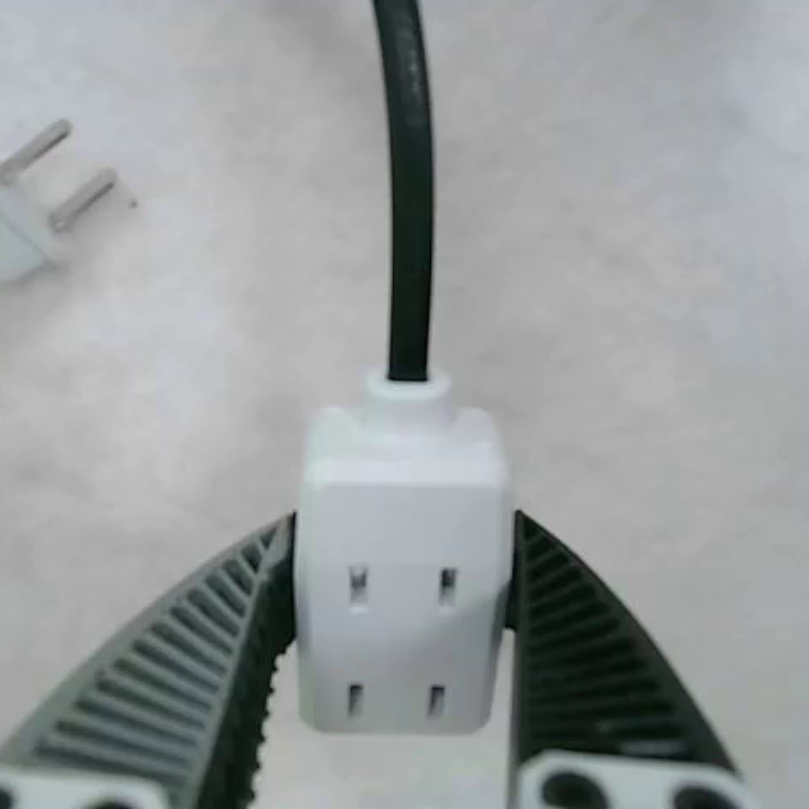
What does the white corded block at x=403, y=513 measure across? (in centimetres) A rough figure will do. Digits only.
3
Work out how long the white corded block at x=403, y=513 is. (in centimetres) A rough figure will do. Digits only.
5
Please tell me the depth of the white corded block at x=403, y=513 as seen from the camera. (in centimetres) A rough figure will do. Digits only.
11
